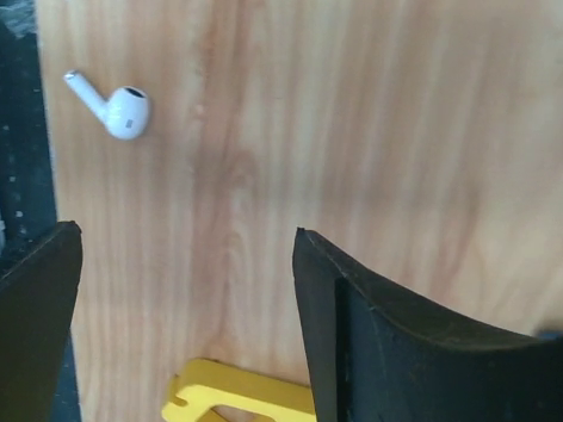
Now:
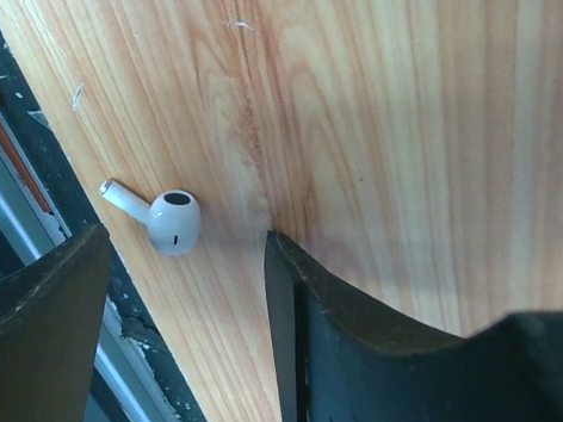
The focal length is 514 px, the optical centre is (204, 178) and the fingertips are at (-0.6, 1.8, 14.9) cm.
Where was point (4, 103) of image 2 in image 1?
out of view
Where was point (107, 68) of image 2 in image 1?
out of view
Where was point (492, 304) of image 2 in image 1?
[339, 226]
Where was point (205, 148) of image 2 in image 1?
[169, 54]
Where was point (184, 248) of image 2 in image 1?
[132, 134]
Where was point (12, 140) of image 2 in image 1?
out of view
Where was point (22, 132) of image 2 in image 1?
out of view
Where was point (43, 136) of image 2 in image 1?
out of view
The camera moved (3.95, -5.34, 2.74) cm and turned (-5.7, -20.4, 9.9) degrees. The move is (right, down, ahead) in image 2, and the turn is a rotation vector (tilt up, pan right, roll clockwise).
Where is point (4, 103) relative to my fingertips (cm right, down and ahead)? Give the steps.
In image 1: out of view, so can't triangulate
Depth ≈ 17.8 cm
Right of the camera = (x − centre x) × depth / focal length = (4 − 204) × 17.8 / 514 = -6.9 cm
Down from the camera = (y − centre y) × depth / focal length = (103 − 178) × 17.8 / 514 = -2.6 cm
From the fingertips = (right, down, depth) − fingertips = (-6.9, -2.6, 17.8) − (-0.6, 1.8, 14.9) = (-6.3, -4.4, 2.9) cm
Between the fingers? no
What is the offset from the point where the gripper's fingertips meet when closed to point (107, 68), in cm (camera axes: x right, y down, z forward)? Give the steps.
In image 1: out of view, so can't triangulate
Depth ≈ 12.9 cm
Right of the camera = (x − centre x) × depth / focal length = (107 − 204) × 12.9 / 514 = -2.4 cm
Down from the camera = (y − centre y) × depth / focal length = (68 − 178) × 12.9 / 514 = -2.8 cm
From the fingertips = (right, down, depth) − fingertips = (-2.4, -2.8, 12.9) − (-0.6, 1.8, 14.9) = (-1.8, -4.6, -2.0) cm
Between the fingers? no
